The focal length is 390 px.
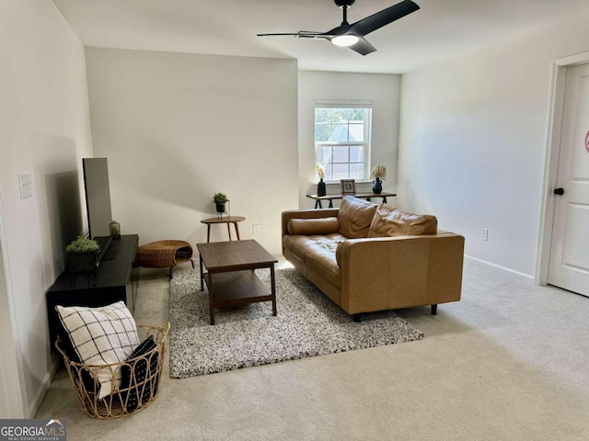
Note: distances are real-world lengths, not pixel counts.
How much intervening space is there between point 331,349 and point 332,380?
1.10 feet

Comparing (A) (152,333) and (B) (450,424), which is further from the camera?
(A) (152,333)

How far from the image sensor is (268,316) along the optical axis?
3.01 meters

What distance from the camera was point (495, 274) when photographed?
4.10 m

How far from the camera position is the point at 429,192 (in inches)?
211

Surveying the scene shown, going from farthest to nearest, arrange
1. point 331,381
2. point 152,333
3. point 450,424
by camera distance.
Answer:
1. point 152,333
2. point 331,381
3. point 450,424

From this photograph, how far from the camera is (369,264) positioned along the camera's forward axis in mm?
2725

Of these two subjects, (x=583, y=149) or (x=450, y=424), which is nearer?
(x=450, y=424)

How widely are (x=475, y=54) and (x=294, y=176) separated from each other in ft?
8.10

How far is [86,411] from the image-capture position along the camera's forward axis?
188 cm

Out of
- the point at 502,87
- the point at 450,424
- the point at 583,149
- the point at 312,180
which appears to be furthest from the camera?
the point at 312,180

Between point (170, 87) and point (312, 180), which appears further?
point (312, 180)

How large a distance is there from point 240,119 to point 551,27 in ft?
10.5

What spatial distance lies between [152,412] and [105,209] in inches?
80.6

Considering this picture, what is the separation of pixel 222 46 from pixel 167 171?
4.95ft

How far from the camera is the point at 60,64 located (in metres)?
2.99

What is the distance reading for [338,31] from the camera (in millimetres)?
2816

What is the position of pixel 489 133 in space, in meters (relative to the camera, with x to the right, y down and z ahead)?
(2.12, -0.95, 4.23)

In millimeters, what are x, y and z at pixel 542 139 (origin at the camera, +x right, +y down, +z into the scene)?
(2311, -759, 3625)

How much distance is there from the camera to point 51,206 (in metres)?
2.50

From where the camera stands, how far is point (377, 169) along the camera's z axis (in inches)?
219

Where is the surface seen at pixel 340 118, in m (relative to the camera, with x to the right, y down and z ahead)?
(0.67, -1.52, 5.75)

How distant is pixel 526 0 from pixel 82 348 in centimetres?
372
